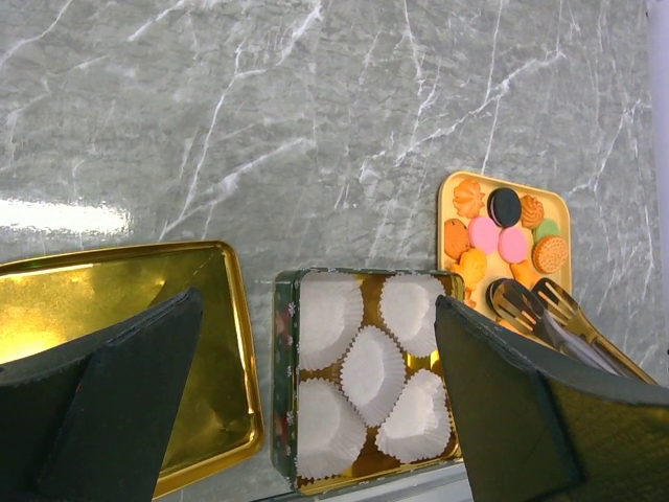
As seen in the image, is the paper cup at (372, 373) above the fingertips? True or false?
False.
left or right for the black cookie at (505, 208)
That's right.
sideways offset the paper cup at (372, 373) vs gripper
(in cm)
Roughly 4.1 centimeters to the right.
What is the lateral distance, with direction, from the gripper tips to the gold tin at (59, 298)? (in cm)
I'd say 18.4 centimeters to the left.
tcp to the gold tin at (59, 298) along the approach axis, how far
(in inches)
Still 2.8 inches.
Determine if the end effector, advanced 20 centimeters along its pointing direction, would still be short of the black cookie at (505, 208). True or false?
True.
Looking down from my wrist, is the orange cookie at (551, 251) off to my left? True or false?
False.
